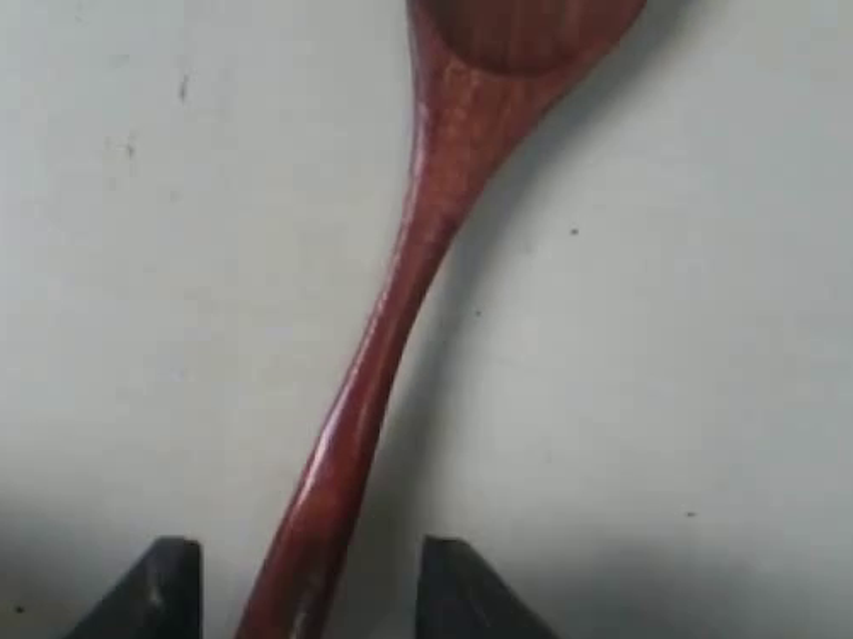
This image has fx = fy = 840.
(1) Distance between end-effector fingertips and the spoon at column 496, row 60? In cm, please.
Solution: 8.6 centimetres, roughly.
